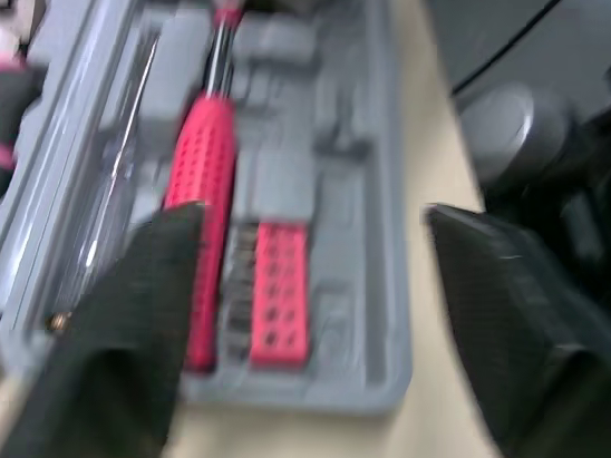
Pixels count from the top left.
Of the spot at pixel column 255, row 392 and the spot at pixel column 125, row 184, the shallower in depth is the spot at pixel column 255, row 392.
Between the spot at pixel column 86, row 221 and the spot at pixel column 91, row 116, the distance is 4.8 cm.
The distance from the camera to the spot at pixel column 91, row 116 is 17.1 cm.
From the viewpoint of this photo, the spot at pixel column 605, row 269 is 28.2 cm away.
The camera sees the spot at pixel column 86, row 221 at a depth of 14.9 cm.
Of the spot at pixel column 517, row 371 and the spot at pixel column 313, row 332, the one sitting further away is the spot at pixel column 313, row 332.
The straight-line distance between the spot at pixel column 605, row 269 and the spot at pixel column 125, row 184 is 28.9 cm.
